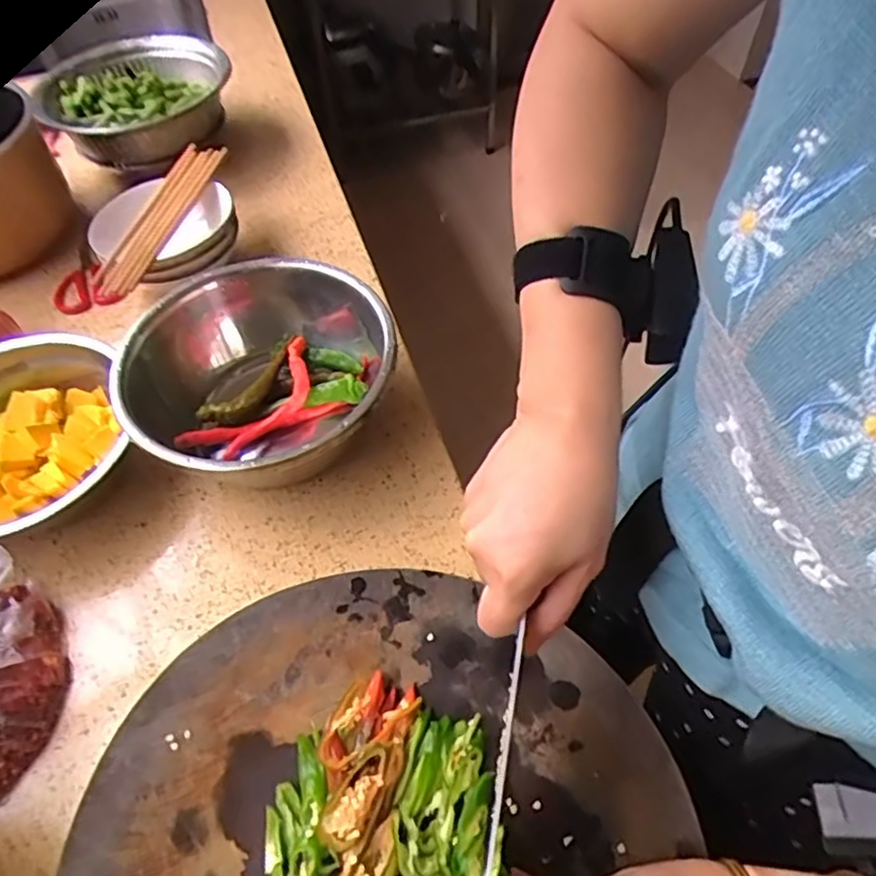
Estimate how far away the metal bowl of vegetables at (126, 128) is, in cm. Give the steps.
Edge pixels: (30, 103), (231, 72)
Real size ≈ 28.3 cm
Size in pixels = √((231 - 30)² + (103 - 72)²) = 203 px
Focal length ≈ 640 px
Depth = focal length · real size / size in pixels = 640 · 28.3 / 203 = 89.2 cm
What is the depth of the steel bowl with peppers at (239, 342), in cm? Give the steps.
Edge pixels: (110, 369), (394, 369)
Real size ≈ 25.7 cm
Size in pixels = 394 - 110 = 284 px
Depth = focal length · real size / size in pixels = 640 · 25.7 / 284 = 57.9 cm
